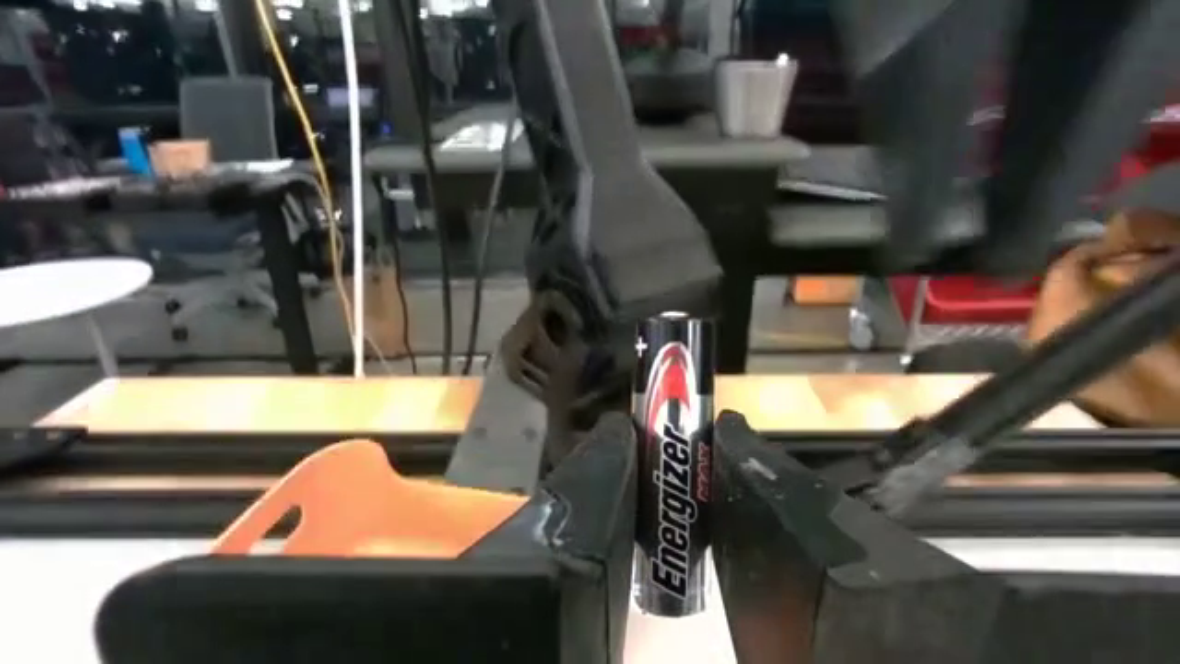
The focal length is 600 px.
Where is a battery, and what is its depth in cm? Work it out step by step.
Position in the image: (673, 343)
Edges: (666, 615), (676, 314)
Span in the image = √((676 − 666)² + (615 − 314)²) = 301 px
True span ≈ 4.8 cm
Distance from the camera = focal length × true span / span in the image = 600 × 4.8 / 301 = 9.6 cm
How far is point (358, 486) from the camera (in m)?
0.29
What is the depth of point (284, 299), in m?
1.85
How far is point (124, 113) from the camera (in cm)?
289.6
